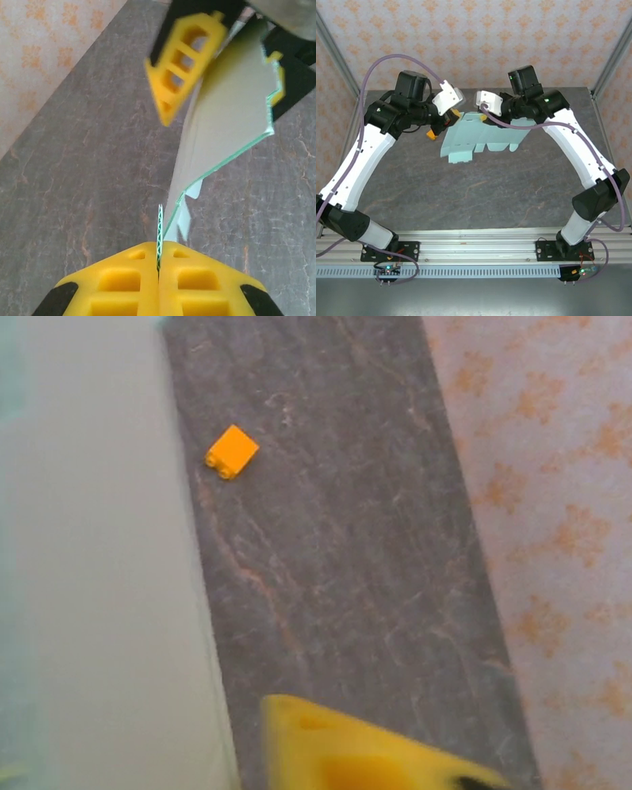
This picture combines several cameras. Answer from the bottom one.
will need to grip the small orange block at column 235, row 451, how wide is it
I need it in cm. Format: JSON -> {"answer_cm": 4.4}
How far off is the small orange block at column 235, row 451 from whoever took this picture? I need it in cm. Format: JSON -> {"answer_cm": 46.3}
